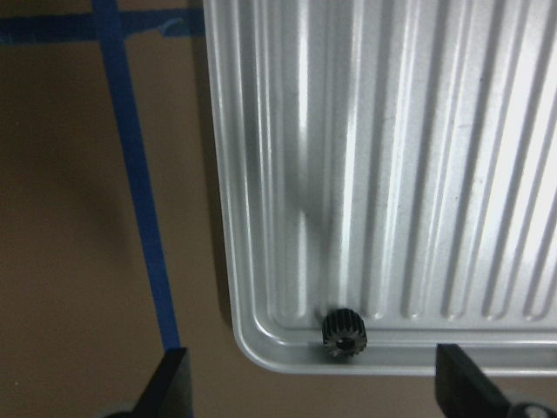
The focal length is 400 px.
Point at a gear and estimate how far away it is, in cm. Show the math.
Location: (345, 339)
Edge pixels: (342, 308), (346, 355)
Span in pixels = √((346 - 342)² + (355 - 308)²) = 47 px
Actual span ≈ 2.3 cm
Depth = focal length × actual span / span in pixels = 400 × 2.3 / 47 = 19.6 cm
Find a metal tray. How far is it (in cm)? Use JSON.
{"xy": [385, 128], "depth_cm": 16.8}
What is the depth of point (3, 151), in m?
0.18
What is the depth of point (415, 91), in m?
0.16
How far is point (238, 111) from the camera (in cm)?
16.5
